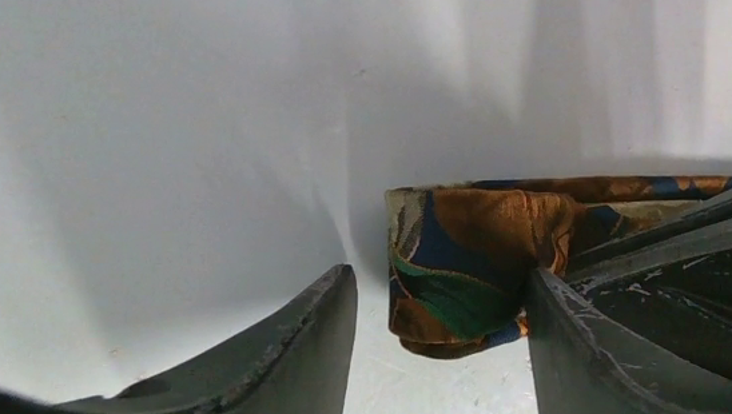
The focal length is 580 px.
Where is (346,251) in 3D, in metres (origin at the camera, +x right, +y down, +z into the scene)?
(-0.005, 0.012, 0.155)

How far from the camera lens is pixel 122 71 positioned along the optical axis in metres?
0.13

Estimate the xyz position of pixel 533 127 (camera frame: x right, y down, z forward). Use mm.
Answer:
(53, -25, 175)

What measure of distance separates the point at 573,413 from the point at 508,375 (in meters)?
0.10

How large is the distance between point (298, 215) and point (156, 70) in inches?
1.81

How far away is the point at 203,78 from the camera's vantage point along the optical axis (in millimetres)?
136

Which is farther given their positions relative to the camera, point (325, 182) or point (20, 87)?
point (325, 182)

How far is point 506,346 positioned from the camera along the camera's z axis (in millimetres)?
181

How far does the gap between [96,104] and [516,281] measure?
10.1 centimetres

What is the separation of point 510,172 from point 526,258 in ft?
0.14

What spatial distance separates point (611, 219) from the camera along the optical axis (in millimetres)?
173

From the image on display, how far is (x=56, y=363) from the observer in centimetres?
13.1

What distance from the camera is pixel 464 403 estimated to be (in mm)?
176

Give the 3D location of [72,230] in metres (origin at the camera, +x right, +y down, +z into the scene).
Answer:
(-0.061, 0.005, 0.130)

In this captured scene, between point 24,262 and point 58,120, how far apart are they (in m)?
0.03

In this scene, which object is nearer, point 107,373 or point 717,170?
point 107,373

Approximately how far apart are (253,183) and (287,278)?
2.6 cm

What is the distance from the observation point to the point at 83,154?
0.13m

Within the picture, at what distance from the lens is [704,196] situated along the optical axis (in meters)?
0.20

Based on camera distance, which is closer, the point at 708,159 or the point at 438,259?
the point at 438,259

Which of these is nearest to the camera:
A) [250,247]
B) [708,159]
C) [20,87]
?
[20,87]

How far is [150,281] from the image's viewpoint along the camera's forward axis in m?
0.14

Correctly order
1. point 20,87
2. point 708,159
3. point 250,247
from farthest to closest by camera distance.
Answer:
1. point 708,159
2. point 250,247
3. point 20,87
